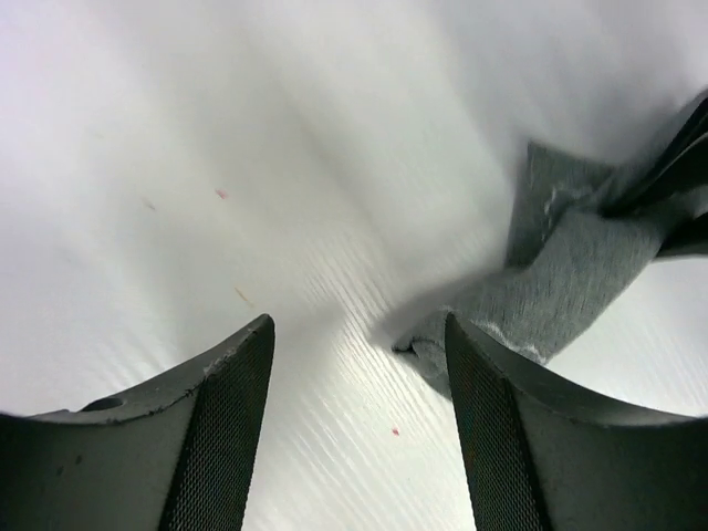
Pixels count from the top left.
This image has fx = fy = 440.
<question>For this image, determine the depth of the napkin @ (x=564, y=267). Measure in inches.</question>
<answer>8.2 inches</answer>
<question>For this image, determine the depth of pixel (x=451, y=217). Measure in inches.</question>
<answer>8.9 inches</answer>
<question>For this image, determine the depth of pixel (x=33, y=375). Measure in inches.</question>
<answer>6.4 inches</answer>
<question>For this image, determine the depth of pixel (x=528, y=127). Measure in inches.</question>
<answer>9.6 inches</answer>
